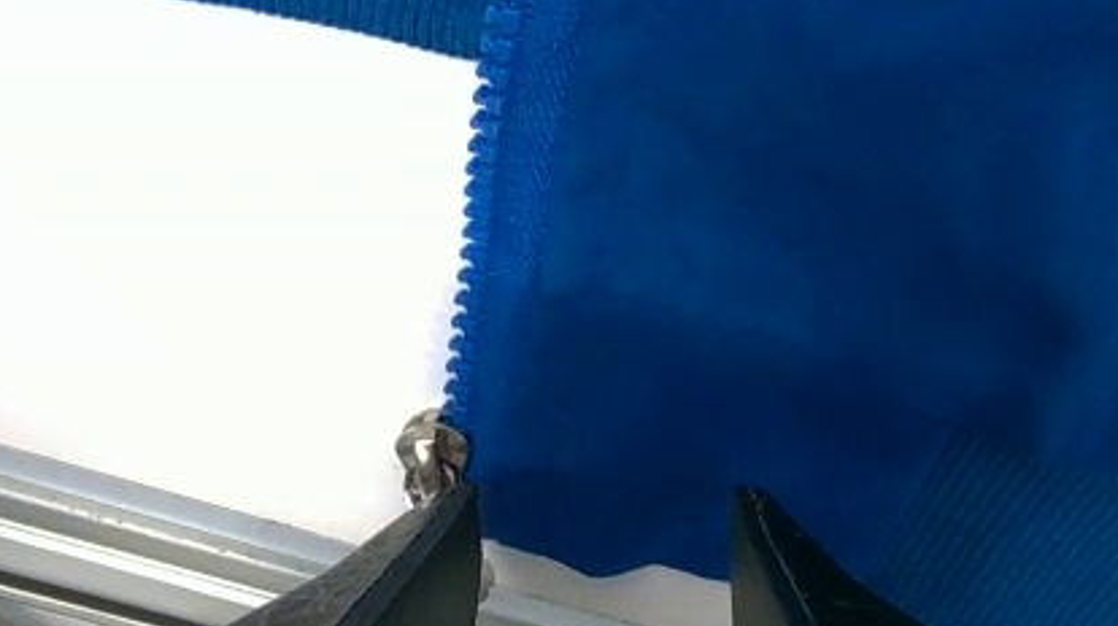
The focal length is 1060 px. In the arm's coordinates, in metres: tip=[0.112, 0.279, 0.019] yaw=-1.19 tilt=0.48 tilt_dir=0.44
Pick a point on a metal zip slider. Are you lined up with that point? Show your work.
Metal zip slider: pixel (430, 446)
Where the gripper would land: (604, 490)
Error right in the picture ≈ -0.024 m
Error up in the picture ≈ 0.007 m
Picture right, in the arm's axes = (cos(yaw), sin(yaw)) = (cos(-1.19), sin(-1.19)) = (0.372, -0.928)
Picture up, in the arm's axes = (-sin(yaw), cos(yaw)) = (0.928, 0.372)
Move = error right * picture right + error up * picture up = -0.024 * (0.372, -0.928) + 0.007 * (0.928, 0.372) = (-0.002, 0.025) m
Target = tip + move = (0.112, 0.279) + (-0.002, 0.025) = (0.110, 0.304) m
Distance to move = sqrt((-0.002)^2 + 0.025^2) = 0.025 m
Lined up (within 0.02 m)? 0.025 >= 0.02, so no
